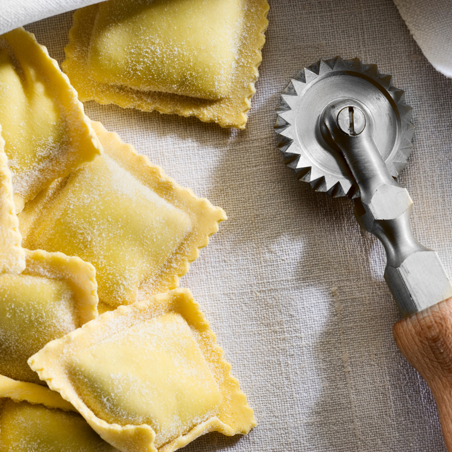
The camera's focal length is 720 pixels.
1. distance from camera to the fresh pasta ravioli at (122, 222), in inches? Number only.
7.7
2. Estimate the camera's range to point (376, 330). (in inches) Number only.
8.2
3. How far is point (428, 240) from where the picture was taken, in inches? Number only.
8.3
4. Give the depth of point (51, 136) relative to the camera. (in inches) Number only.
7.6
5. How distant is the fresh pasta ravioli at (122, 222) from point (171, 276), in inches? Number only.
0.9
6. From the camera, how far is point (171, 276), in inches? Number only.
8.0
